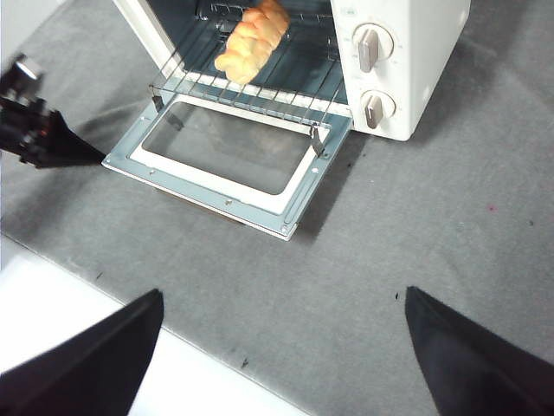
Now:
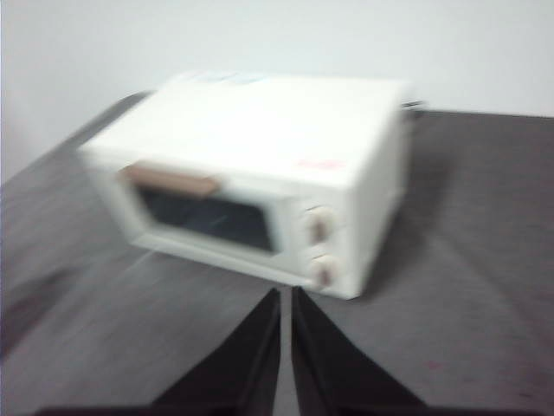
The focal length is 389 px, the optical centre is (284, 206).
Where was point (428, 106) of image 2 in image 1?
out of view
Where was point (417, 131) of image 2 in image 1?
out of view
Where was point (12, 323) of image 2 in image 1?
[60, 172]
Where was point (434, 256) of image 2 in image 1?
[505, 94]
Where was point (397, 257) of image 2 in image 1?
[460, 97]
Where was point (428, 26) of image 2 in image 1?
out of view
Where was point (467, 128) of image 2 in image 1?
out of view
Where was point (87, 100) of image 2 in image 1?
out of view
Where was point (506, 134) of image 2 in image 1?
out of view
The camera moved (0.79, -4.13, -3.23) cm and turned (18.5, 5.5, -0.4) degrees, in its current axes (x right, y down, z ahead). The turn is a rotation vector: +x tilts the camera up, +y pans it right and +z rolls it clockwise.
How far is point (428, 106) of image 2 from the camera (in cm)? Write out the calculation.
Same point in image 1: out of view, so can't triangulate
Depth by eye ~ 79.7 cm
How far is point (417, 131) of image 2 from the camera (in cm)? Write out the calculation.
Same point in image 1: out of view, so can't triangulate
Depth by eye ~ 75.7 cm
